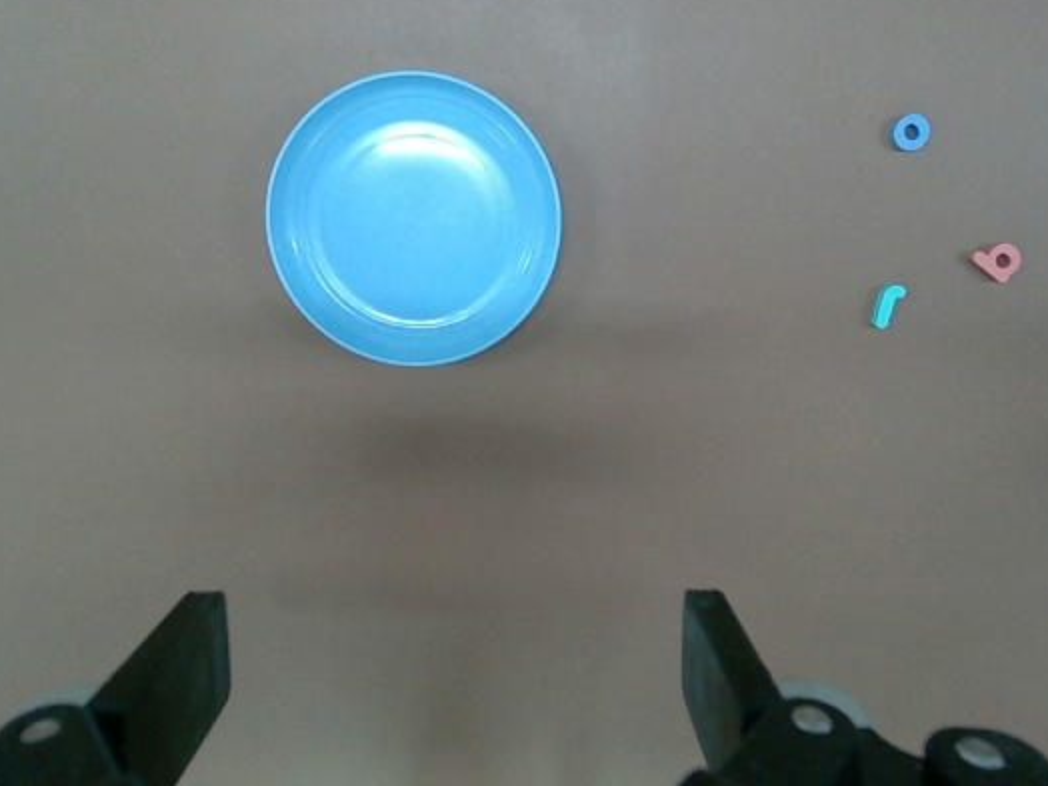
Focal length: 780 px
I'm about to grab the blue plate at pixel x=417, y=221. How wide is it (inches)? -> 7.8
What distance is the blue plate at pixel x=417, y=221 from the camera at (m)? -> 0.534
